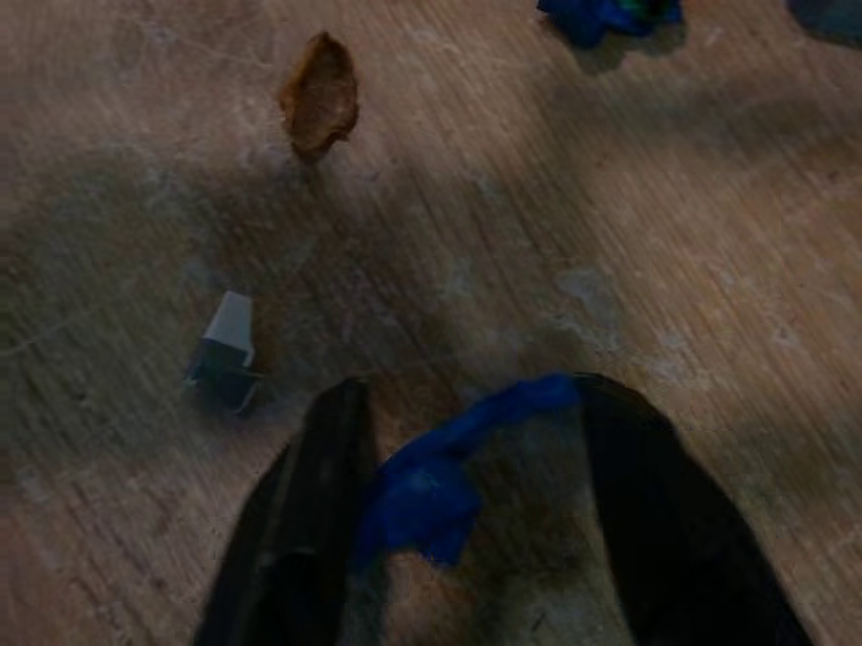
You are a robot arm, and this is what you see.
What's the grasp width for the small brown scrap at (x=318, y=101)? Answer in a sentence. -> I'd put it at 16 millimetres.
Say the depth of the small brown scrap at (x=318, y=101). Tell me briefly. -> Depth: 118 millimetres.
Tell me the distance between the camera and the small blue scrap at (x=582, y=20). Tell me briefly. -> 123 millimetres.
